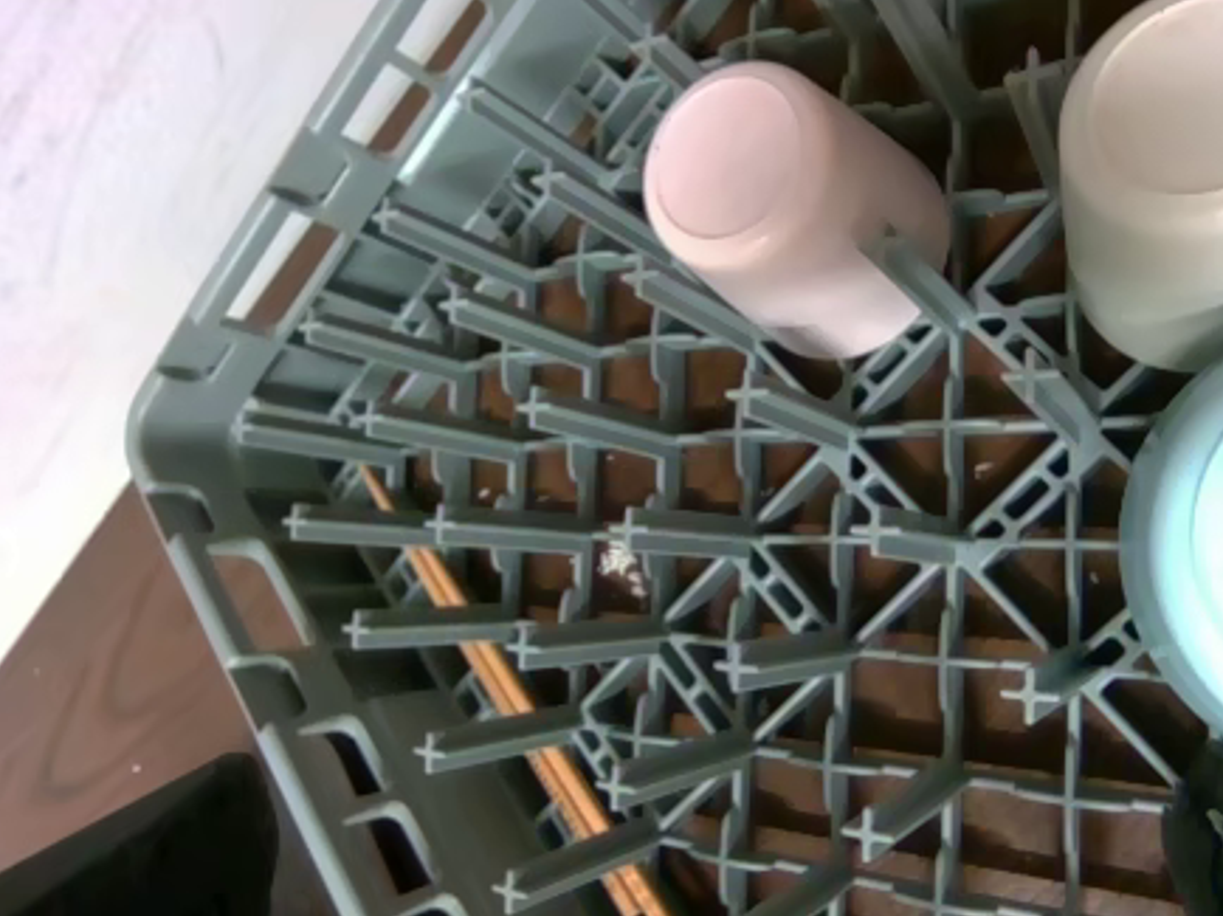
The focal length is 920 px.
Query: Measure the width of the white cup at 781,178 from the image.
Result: It measures about 8.5 cm.
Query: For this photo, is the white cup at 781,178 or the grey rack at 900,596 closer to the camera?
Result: The white cup is the nearer one.
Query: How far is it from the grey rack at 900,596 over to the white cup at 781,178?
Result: About 14.1 cm, straight-line.
